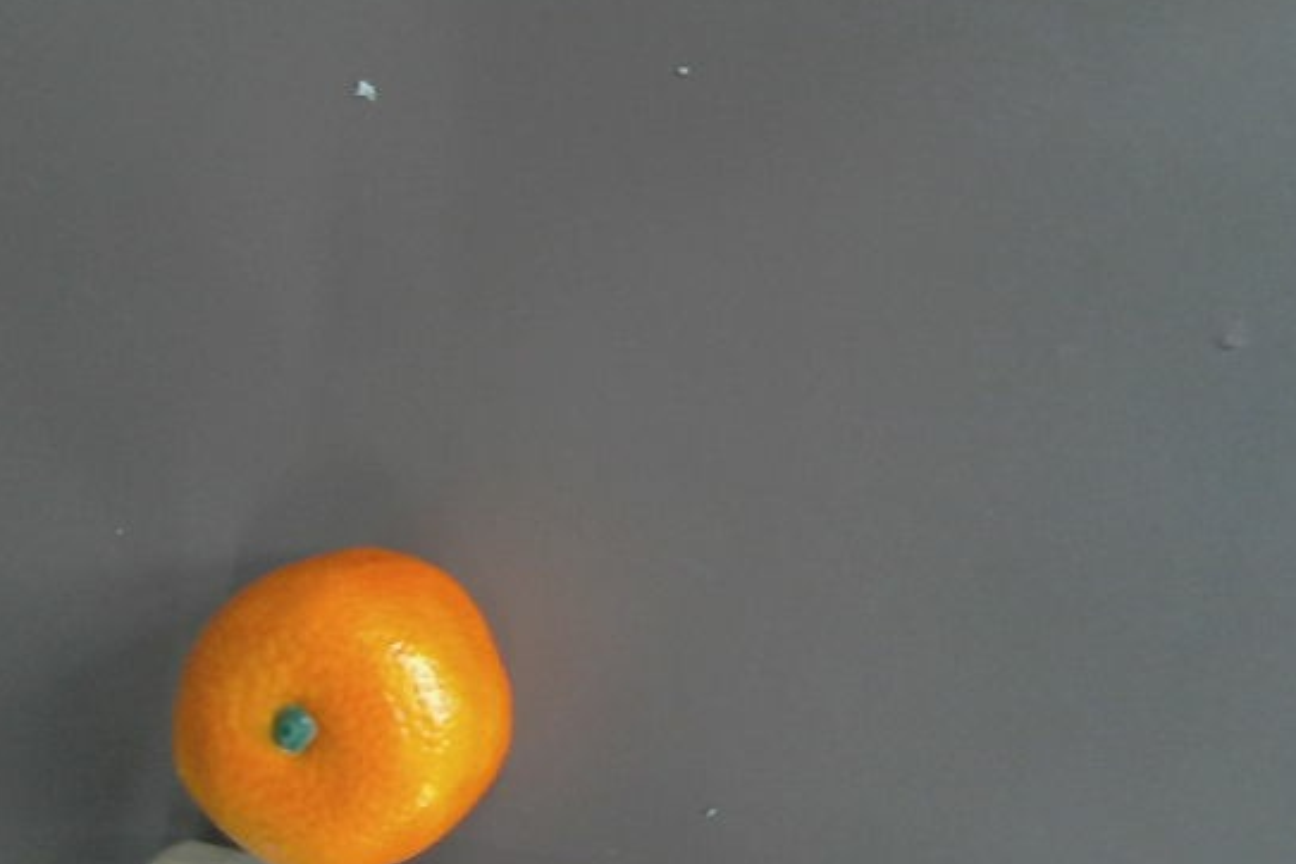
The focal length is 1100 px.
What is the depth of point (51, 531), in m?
0.304
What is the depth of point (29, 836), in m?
0.299
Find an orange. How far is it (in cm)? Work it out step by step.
Pixel: (344, 695)
Edge pixels: (232, 598), (456, 822)
Apparent size = √((456 − 232)² + (822 − 598)²) = 317 px
Real size ≈ 6.9 cm
Depth = focal length × real size / apparent size = 1100 × 6.9 / 317 = 23.9 cm
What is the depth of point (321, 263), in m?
0.294
